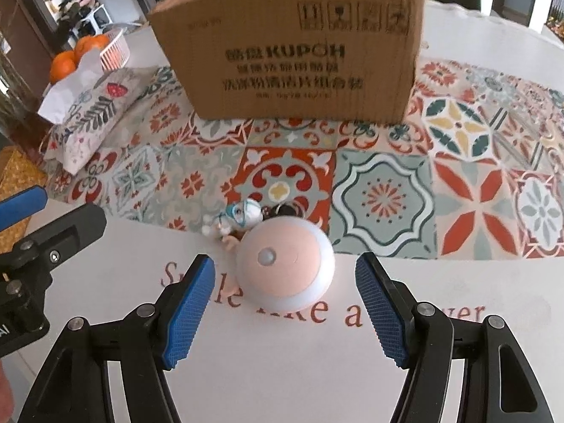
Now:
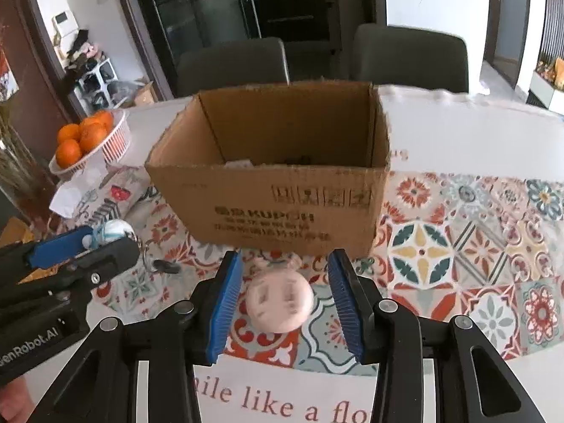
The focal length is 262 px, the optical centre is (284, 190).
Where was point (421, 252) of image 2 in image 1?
[457, 125]
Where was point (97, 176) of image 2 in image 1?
[92, 78]
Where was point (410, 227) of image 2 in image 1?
[442, 101]
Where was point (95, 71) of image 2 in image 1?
[89, 17]
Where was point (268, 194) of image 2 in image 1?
[292, 20]
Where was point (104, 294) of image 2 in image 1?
[94, 197]
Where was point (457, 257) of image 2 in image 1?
[496, 136]
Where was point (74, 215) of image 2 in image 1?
[65, 119]
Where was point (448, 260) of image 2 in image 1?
[486, 136]
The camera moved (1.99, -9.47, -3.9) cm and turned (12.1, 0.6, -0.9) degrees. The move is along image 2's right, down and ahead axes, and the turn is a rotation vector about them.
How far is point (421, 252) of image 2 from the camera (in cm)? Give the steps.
Same point in image 1: (457, 125)
Lens distortion: too large to triangulate
Depth by eye ≈ 28.6 cm
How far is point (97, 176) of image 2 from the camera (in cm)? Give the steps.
Same point in image 1: (92, 78)
Lens distortion: too large to triangulate
Depth by eye ≈ 38.2 cm
